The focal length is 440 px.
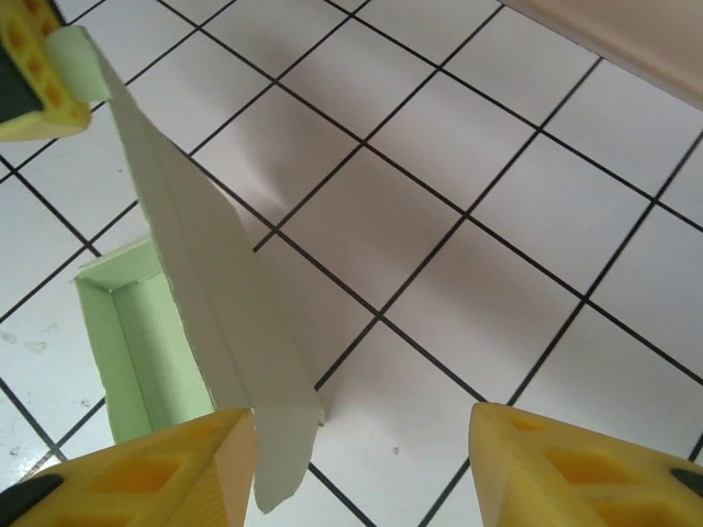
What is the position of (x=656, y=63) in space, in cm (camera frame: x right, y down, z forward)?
(25.6, -17.2, 36.1)

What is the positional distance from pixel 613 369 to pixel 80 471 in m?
0.302

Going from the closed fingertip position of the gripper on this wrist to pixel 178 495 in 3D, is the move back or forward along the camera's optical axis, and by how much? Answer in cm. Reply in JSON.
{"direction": "back", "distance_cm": 3.4}

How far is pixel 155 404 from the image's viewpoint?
0.917 ft

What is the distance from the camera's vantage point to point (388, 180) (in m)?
0.333

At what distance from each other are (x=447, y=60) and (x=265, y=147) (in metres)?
0.175

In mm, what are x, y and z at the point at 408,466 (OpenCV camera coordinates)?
(35, 120, 263)

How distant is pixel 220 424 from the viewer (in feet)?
0.265

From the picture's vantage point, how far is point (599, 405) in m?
0.271

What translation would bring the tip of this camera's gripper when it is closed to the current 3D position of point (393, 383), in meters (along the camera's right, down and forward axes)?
(0.025, 0.040, 0.187)

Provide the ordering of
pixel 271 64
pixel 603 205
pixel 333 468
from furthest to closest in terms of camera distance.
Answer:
pixel 271 64, pixel 603 205, pixel 333 468

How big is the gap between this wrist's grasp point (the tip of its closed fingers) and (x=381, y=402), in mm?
191

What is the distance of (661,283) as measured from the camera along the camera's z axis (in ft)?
0.974

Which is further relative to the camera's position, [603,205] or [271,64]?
[271,64]

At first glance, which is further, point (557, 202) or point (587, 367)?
point (557, 202)

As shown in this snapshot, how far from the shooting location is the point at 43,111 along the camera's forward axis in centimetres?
16.3

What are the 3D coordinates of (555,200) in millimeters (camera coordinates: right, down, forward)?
(152, -51, 322)

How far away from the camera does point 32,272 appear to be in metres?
0.315

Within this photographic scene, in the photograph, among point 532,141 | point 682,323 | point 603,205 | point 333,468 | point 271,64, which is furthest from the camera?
point 271,64

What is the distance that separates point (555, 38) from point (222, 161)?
12.05 inches

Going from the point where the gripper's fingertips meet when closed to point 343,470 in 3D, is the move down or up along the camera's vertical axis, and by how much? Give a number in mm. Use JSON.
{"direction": "down", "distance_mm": 89}

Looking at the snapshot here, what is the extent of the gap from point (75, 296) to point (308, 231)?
0.173 metres

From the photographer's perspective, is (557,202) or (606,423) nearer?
(606,423)

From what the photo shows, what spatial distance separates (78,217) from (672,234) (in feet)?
1.449

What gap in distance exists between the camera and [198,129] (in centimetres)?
35.6

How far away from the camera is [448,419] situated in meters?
0.271

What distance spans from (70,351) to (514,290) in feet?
1.009
